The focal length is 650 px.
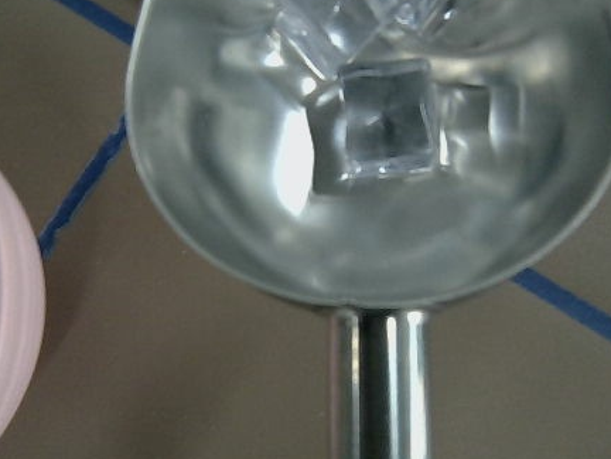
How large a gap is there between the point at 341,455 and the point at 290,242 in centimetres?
5.3

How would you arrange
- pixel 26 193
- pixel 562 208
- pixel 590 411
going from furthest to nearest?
pixel 26 193, pixel 590 411, pixel 562 208

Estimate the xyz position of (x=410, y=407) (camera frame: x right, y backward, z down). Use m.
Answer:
(0.016, -0.098, 0.027)

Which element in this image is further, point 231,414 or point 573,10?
point 231,414

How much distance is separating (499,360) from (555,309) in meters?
0.035

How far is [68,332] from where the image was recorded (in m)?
0.325

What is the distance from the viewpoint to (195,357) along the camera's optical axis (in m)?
0.317

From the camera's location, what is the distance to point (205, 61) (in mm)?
141

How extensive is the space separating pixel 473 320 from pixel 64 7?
0.870 feet

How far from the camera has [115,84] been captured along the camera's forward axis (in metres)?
0.341

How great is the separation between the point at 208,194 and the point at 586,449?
9.55 inches

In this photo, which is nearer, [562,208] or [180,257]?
[562,208]

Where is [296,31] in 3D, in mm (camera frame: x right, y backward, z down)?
(-2, -140, -42)

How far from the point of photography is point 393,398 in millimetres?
98

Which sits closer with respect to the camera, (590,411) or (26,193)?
(590,411)

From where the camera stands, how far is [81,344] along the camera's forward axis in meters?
0.323

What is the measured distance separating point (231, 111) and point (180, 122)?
11 millimetres

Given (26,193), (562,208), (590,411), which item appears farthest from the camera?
(26,193)

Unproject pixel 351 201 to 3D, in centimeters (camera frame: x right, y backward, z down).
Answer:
(1.0, -14.2, -0.6)

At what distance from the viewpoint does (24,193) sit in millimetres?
337

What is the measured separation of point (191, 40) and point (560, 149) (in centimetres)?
8.3

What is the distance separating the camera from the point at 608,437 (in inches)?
11.56

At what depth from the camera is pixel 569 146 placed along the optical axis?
14.0 centimetres
